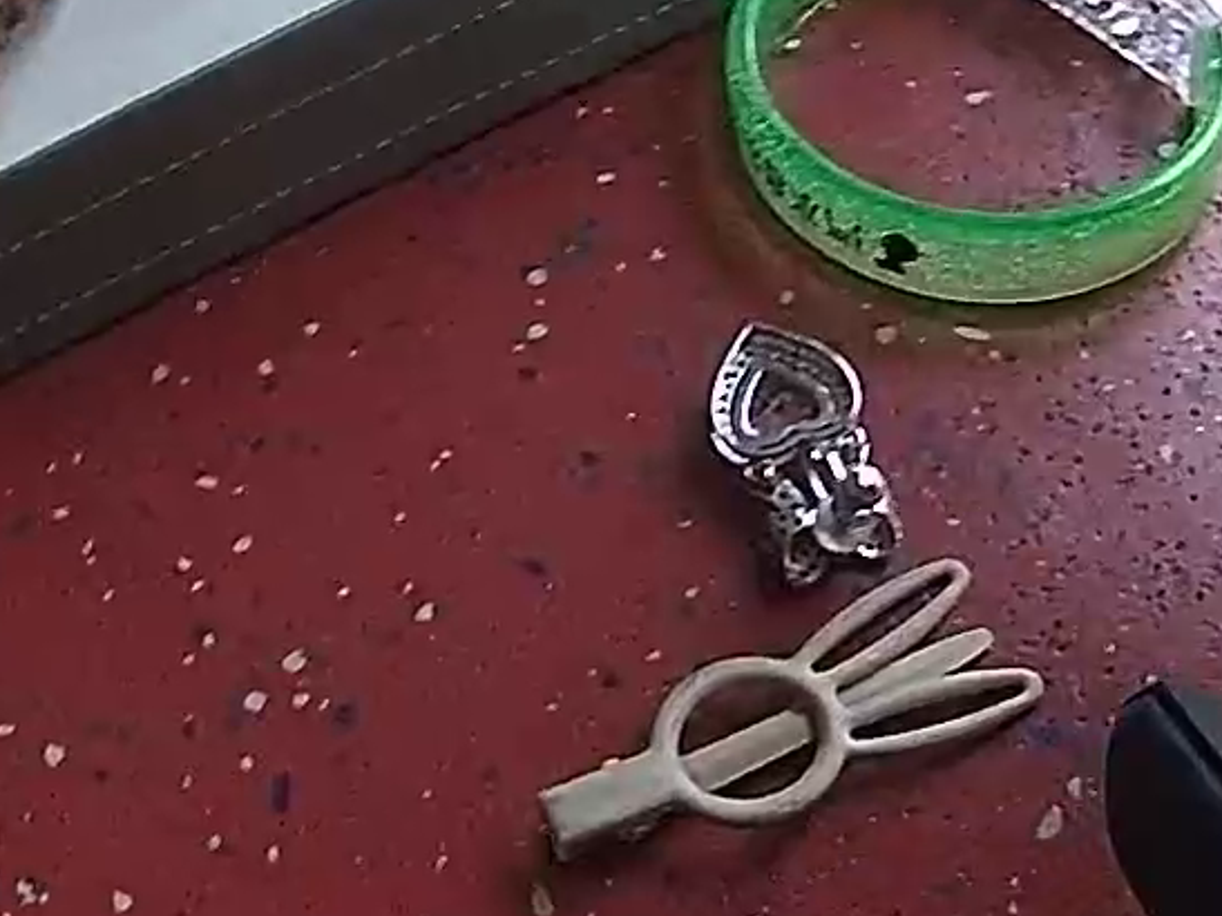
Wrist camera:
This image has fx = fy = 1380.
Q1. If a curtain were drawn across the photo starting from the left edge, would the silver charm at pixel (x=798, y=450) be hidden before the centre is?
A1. no

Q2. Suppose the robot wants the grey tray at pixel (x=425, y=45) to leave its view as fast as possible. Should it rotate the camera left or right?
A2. right

